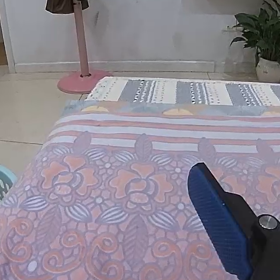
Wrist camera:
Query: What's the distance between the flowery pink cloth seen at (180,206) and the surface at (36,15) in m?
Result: 1.81 meters
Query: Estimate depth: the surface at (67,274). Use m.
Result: 0.23 meters
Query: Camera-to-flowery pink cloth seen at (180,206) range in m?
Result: 0.31 meters
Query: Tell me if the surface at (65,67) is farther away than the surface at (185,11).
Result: Yes
